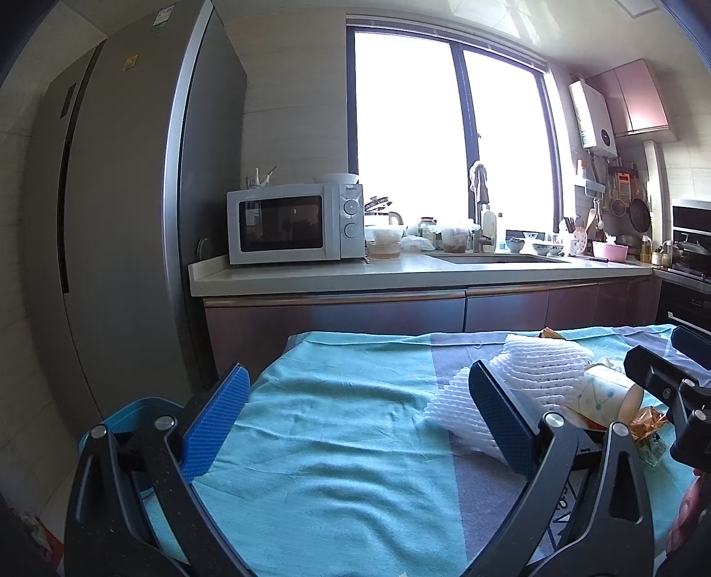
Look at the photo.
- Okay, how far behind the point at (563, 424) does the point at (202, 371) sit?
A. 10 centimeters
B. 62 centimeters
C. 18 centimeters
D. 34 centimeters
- B.
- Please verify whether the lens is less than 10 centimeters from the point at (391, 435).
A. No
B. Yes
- A.
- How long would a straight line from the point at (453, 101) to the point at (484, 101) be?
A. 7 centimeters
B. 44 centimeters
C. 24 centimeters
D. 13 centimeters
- C.
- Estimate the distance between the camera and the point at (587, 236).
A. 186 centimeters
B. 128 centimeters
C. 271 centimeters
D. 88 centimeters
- B.
